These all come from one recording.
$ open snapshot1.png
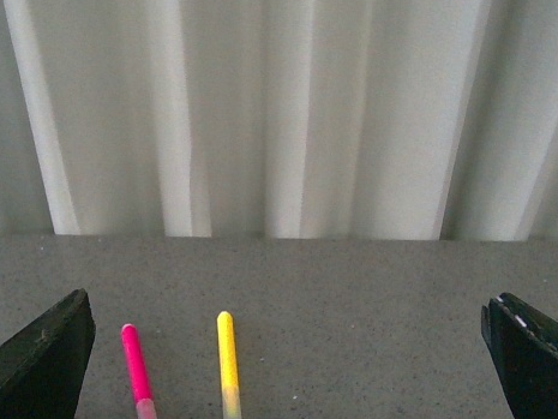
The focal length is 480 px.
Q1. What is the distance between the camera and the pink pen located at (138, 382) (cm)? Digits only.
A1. 41.7

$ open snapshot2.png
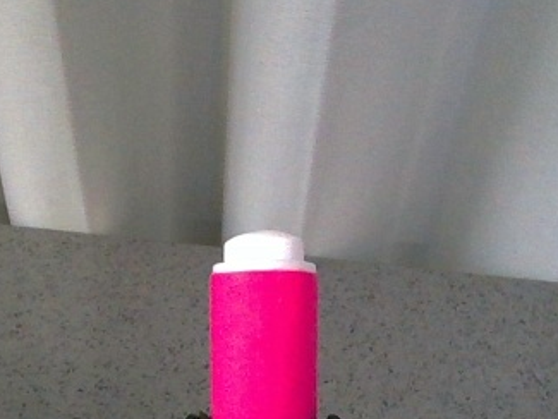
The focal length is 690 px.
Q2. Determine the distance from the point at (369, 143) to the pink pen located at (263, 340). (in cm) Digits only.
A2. 32.5

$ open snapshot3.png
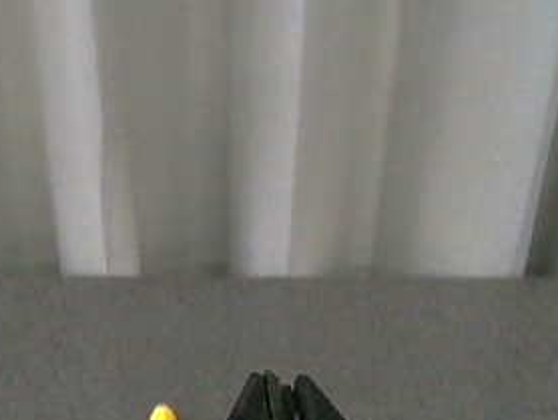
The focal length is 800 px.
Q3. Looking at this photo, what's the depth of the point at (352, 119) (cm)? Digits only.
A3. 60.1

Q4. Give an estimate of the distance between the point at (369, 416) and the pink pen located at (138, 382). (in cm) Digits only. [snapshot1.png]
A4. 20.3

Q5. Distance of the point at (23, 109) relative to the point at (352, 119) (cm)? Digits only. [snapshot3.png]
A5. 24.9

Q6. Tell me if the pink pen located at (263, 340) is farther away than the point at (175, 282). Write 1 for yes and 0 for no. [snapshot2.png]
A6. 0

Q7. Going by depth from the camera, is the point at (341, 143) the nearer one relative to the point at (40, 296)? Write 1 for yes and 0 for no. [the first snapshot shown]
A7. 0

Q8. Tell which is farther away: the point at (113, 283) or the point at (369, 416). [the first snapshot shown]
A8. point at (113, 283)

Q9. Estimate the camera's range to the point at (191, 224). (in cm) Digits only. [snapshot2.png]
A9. 47.6

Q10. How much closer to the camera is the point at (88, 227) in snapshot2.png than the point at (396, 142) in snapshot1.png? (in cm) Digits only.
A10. 17.3

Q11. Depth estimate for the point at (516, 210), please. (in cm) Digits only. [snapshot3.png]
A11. 62.1

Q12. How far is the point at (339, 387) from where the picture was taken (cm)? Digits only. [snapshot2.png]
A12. 34.5

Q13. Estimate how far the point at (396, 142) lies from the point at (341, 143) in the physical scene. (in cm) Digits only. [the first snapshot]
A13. 6.7

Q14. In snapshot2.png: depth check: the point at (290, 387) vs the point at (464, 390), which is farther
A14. point at (464, 390)

